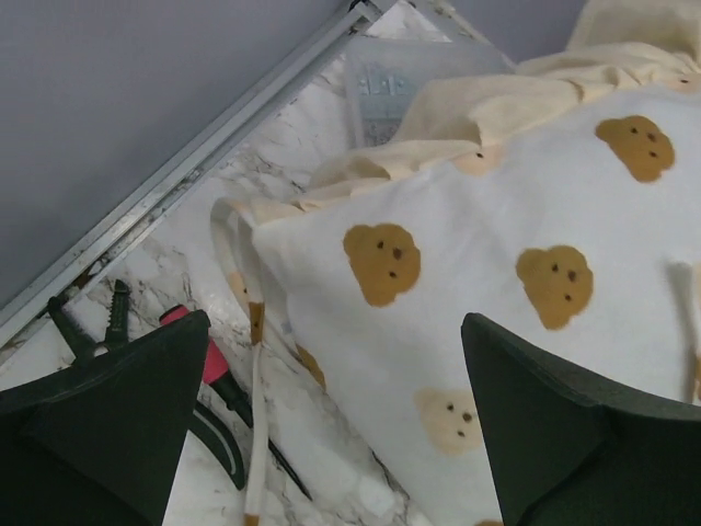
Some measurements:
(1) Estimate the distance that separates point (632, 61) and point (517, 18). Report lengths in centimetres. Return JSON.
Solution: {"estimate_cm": 18.9}
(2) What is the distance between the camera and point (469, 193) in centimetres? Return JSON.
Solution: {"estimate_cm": 21.0}
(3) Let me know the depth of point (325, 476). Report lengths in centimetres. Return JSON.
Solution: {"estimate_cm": 30.6}
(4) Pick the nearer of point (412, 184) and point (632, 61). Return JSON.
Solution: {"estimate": "point (412, 184)"}
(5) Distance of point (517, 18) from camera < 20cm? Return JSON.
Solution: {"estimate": false}
